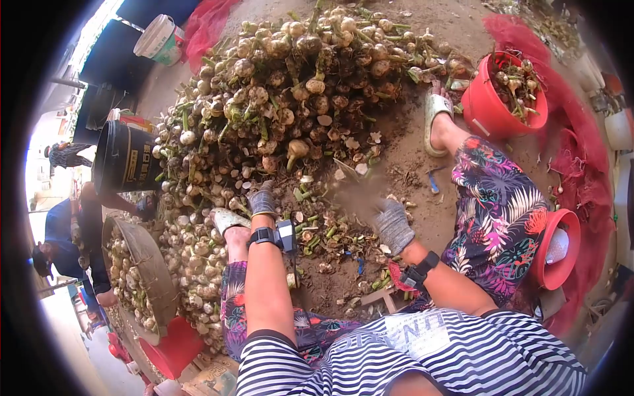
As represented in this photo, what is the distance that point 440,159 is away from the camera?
59.5cm

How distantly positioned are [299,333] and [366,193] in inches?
17.60

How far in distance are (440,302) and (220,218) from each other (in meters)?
0.697

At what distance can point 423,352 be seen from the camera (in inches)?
7.35

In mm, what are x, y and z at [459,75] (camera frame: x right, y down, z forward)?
(461, -479, 541)

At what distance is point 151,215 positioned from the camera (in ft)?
2.665

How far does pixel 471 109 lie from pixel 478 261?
473mm

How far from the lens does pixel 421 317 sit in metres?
0.258

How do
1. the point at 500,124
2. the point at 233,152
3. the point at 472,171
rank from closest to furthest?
the point at 472,171, the point at 500,124, the point at 233,152

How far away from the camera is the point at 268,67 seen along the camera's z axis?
423mm

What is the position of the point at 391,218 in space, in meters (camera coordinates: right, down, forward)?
(0.095, 0.024, 0.340)

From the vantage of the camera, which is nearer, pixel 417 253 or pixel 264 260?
pixel 417 253

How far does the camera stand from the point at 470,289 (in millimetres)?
264

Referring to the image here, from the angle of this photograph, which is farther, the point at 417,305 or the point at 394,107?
the point at 394,107

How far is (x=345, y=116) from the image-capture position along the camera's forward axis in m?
0.581

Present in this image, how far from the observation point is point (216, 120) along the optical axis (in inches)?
22.26

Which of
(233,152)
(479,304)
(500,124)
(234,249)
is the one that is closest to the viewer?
(479,304)

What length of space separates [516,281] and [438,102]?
1.751 feet

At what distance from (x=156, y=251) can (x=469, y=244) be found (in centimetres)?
101.4

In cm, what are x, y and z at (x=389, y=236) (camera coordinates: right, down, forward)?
(9.2, 5.5, 33.5)

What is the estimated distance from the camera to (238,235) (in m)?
0.629

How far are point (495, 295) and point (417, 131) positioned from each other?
1.741ft

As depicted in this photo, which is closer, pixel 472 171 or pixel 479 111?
pixel 472 171
